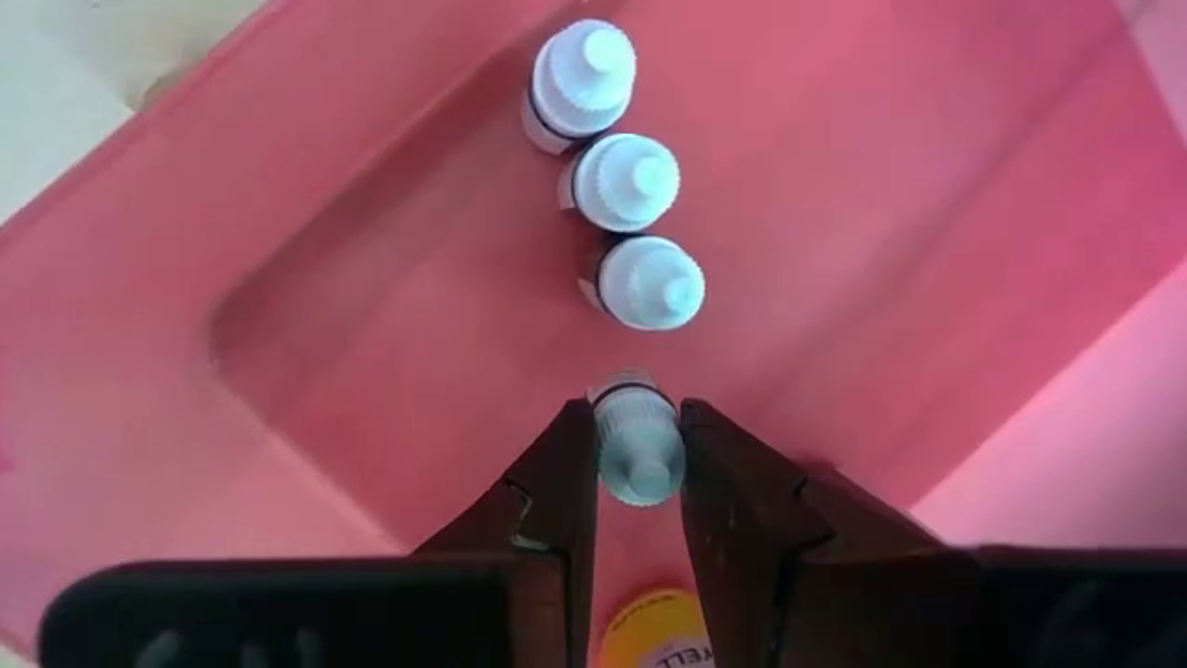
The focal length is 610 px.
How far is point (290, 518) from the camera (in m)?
0.14
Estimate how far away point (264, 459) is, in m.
0.14
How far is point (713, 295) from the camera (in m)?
0.15
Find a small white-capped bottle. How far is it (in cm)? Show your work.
Position in the image: (640, 279)
Opposite edges: (641, 236), (641, 329)
Span in the image = 329 − 236 = 93 px
True span ≈ 1.7 cm
Depth = focal length × true span ÷ span in the image = 610 × 1.7 ÷ 93 = 11.2 cm
